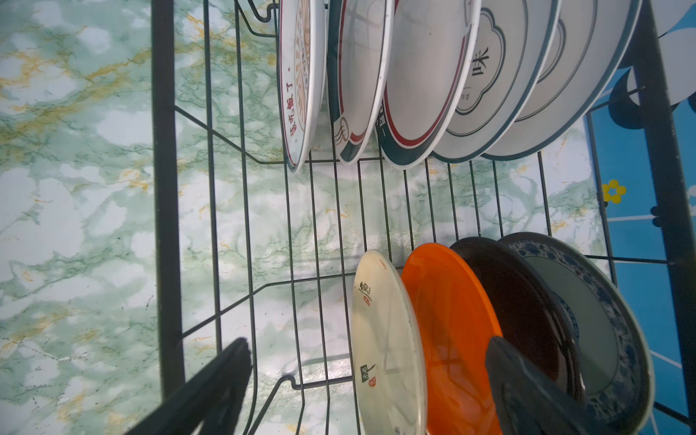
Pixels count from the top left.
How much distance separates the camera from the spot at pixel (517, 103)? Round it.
17 cm
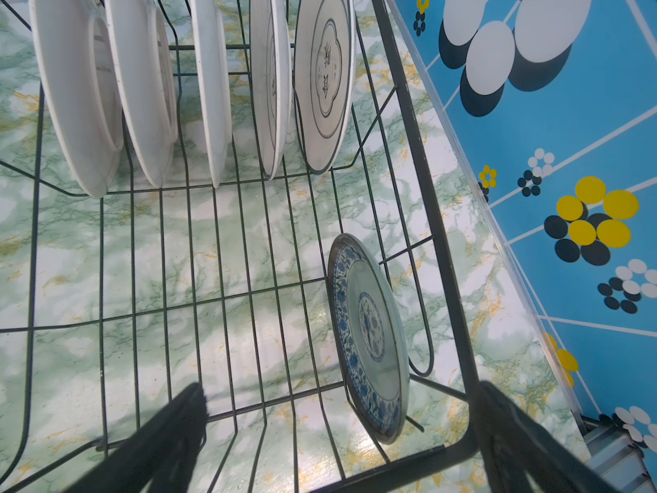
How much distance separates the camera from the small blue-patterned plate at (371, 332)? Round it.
21 cm
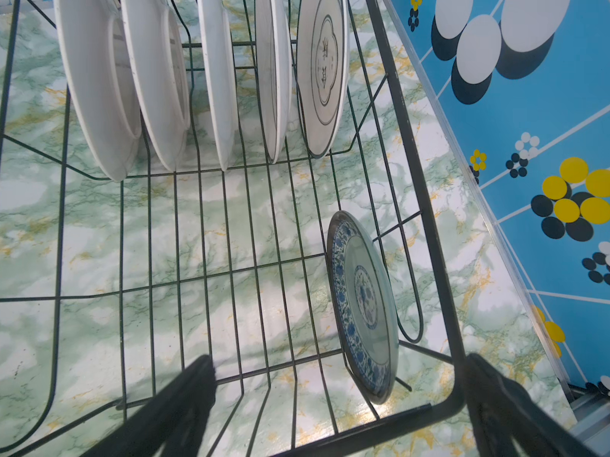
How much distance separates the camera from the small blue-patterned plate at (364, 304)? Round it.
21 cm
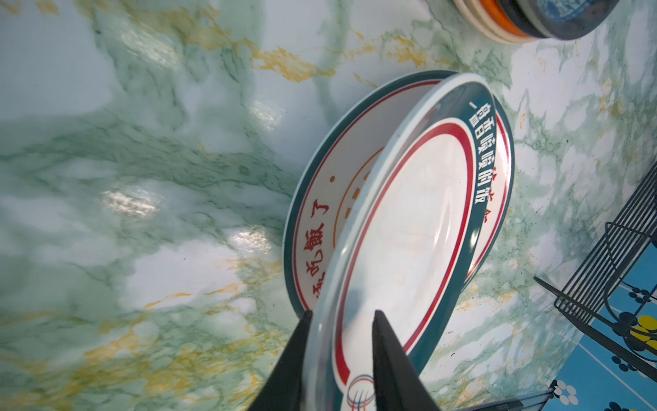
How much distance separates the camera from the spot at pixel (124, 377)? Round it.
12 cm
